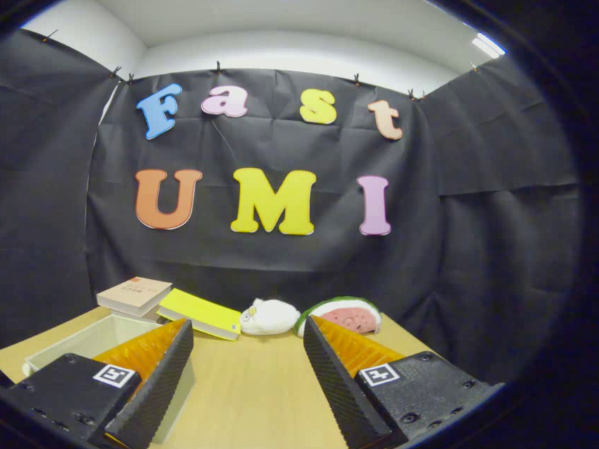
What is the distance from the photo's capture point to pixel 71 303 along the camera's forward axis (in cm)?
59.7

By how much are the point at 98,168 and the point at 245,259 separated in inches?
37.13

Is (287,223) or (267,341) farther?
(287,223)

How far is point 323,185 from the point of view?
97.7 cm

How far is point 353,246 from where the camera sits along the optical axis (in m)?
0.98

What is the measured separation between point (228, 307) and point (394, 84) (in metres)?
1.73

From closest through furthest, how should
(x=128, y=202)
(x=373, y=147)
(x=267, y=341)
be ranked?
1. (x=267, y=341)
2. (x=128, y=202)
3. (x=373, y=147)

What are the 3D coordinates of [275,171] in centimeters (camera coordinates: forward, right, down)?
(94.8, -9.5, -26.3)

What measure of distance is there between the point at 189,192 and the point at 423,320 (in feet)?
4.68

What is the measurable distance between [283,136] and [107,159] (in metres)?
0.91

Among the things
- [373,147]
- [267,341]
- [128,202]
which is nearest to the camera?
[267,341]

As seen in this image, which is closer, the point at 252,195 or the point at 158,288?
the point at 158,288

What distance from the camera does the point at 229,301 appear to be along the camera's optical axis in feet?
2.91

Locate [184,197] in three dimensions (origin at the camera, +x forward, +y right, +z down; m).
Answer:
(0.885, -0.491, -0.140)

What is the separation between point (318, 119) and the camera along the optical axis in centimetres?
98.9

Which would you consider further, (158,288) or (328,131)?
(328,131)

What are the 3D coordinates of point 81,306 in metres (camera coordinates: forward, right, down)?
(0.659, -1.071, 0.498)

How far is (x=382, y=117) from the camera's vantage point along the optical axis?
1.02 meters

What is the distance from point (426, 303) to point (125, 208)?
1641mm

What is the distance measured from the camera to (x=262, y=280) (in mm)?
917

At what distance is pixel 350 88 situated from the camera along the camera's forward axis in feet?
3.36

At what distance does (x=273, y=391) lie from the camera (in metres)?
0.33

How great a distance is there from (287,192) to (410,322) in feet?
3.35
